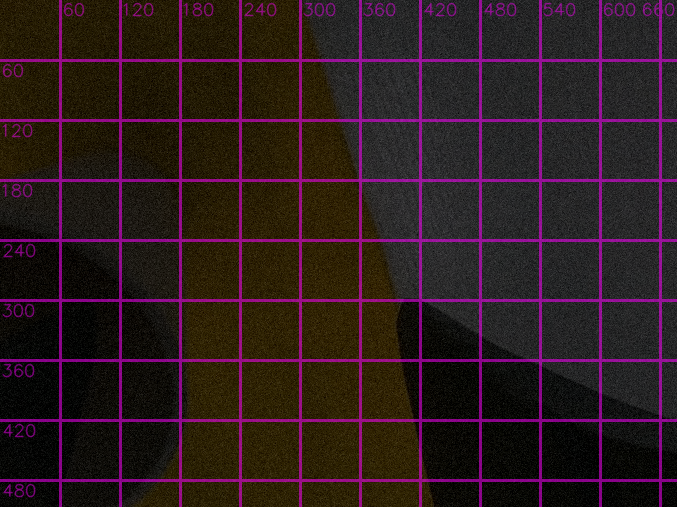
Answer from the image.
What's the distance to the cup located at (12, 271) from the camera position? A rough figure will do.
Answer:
Approximately 209 millimetres
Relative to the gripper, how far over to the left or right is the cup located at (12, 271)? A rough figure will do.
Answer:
Left: 87 millimetres
